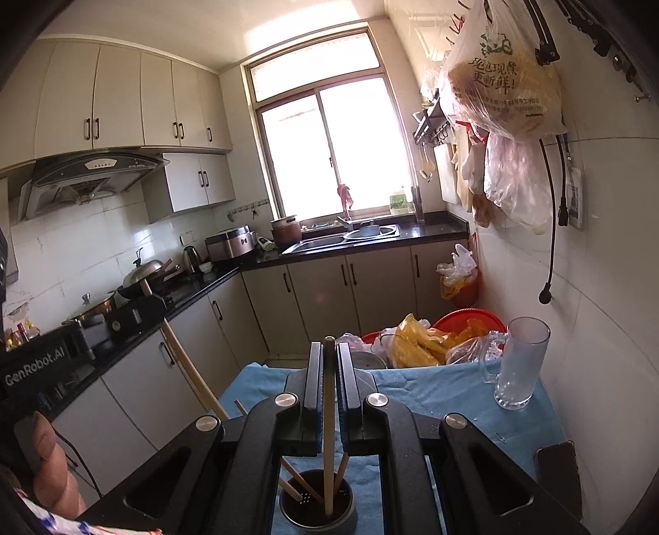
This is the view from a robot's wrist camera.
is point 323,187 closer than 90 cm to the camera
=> no
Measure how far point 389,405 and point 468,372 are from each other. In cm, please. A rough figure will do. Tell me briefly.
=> The actual distance between point 389,405 and point 468,372 is close to 48 cm.
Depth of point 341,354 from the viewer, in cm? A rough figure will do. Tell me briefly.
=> From the viewpoint of this photo, point 341,354 is 11 cm away.
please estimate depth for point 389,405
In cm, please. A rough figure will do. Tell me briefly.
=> The estimated depth of point 389,405 from the camera is 7 cm.
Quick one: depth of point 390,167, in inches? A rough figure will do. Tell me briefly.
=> The camera is separated from point 390,167 by 69 in.
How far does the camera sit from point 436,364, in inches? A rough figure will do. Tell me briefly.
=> The z-distance from the camera to point 436,364 is 28 in.
